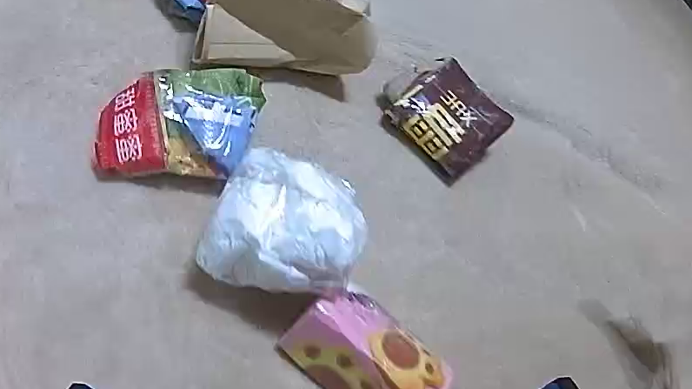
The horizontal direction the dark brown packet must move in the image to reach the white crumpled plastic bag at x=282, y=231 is left.
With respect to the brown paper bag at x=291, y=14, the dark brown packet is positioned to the right in the frame.
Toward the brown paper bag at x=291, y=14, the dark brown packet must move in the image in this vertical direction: up.
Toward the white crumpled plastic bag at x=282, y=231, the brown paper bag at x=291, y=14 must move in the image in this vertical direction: down.
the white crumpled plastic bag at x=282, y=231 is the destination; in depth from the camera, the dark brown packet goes closer
